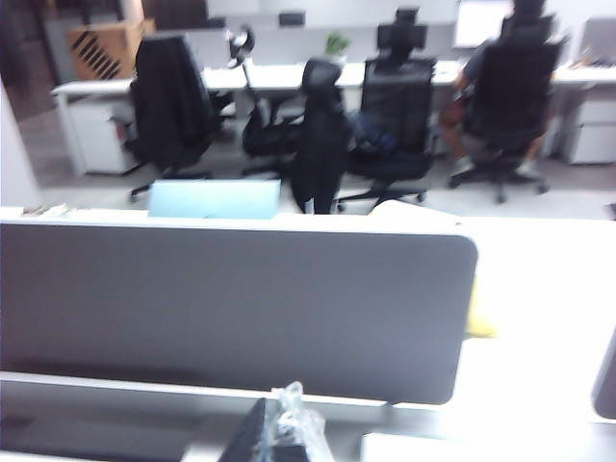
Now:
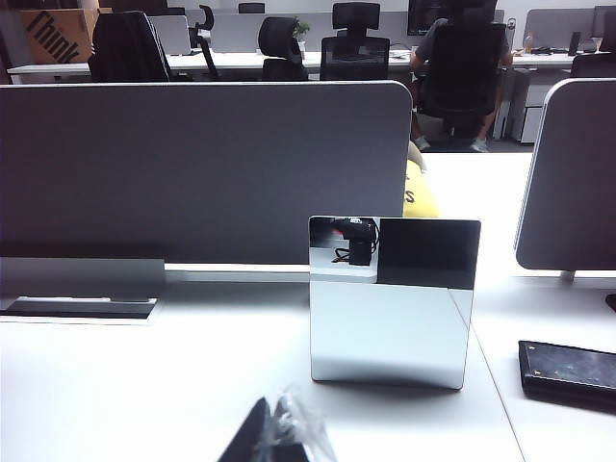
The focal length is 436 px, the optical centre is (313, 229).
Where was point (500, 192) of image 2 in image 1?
[566, 282]
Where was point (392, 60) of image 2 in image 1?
[436, 78]
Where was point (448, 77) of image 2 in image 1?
[497, 98]
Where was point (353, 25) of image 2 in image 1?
[397, 46]
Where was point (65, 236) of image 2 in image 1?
[99, 355]
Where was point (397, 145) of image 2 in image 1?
[460, 294]
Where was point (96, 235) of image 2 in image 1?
[130, 356]
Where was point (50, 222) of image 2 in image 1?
[83, 343]
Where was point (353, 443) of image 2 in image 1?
out of view
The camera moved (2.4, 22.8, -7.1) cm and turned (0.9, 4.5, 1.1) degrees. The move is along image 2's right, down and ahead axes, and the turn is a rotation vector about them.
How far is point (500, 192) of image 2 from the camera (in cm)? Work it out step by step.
Same point in image 1: (566, 282)
Lens distortion: small
Without the rotation = (566, 282) rotated by (-0.9, -4.5, -1.1) degrees = (524, 282)
Parallax in y = 282 − 192 = 90 px
Pixels from centre = 282 − 229 = 53 px
Depth = (focal length × move down − pixels from centre × move ahead) / parallax = (436 × 22.8 − 53 × (-7.1)) / 90 = (9940.8 − (-376.3)) / 90 = 10317.1 / 90 = 114.6 cm
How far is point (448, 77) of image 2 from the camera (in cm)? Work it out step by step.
Same point in image 1: (497, 98)
Lens distortion: small
Without the rotation = (497, 98) rotated by (-0.9, -4.5, -1.1) degrees = (455, 106)
Parallax in y = 106 − 77 = 29 px
Pixels from centre = 106 − 229 = -123 px
Depth = (focal length × move down − pixels from centre × move ahead) / parallax = (436 × 22.8 − (-123) × (-7.1)) / 29 = (9940.8 − 873.3) / 29 = 9067.5 / 29 = 312.7 cm
